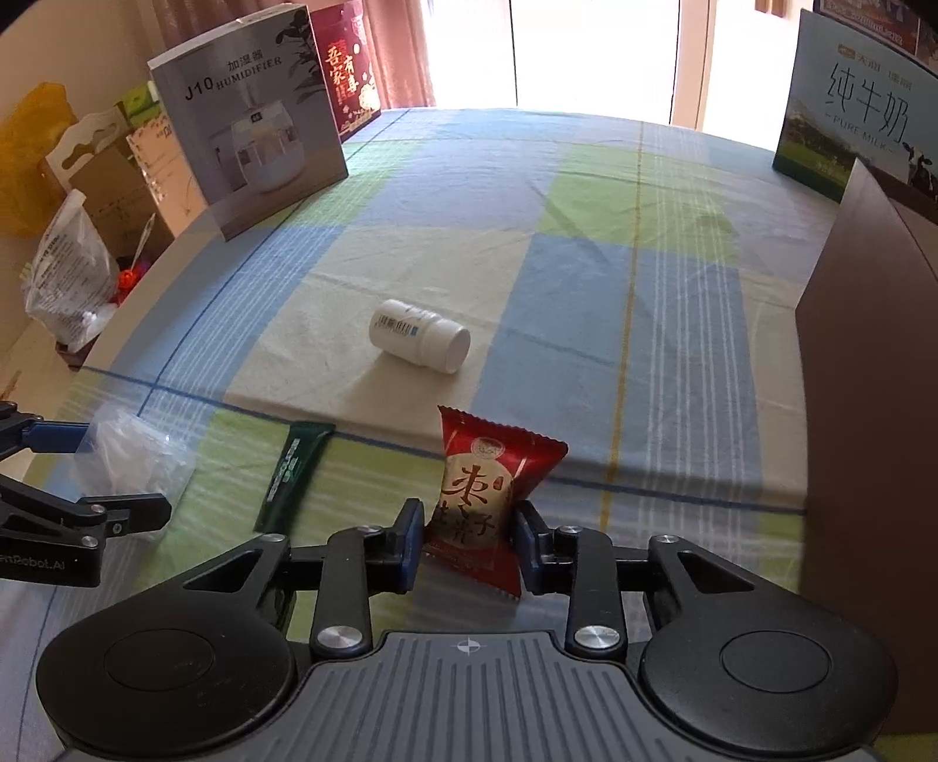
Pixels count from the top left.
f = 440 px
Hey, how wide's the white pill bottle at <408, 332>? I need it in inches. 1.0 inches.
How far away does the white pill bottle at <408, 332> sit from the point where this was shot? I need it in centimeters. 20.6 centimeters.
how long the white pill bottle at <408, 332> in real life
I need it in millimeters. 51 millimeters.
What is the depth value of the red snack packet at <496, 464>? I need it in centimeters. 13.0 centimeters.
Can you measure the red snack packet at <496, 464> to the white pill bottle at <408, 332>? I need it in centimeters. 9.9 centimeters.
